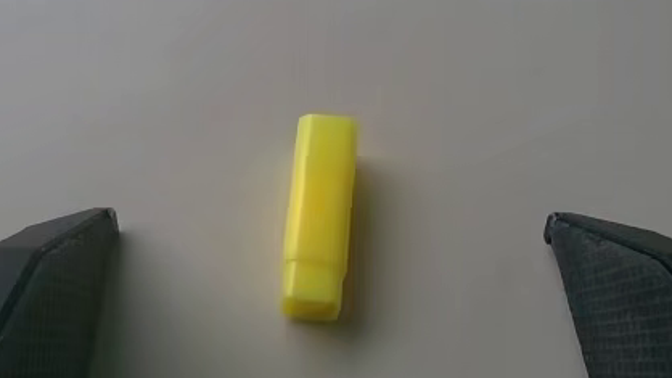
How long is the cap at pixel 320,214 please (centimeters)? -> 3.2 centimeters
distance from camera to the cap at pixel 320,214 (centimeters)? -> 9.4 centimeters
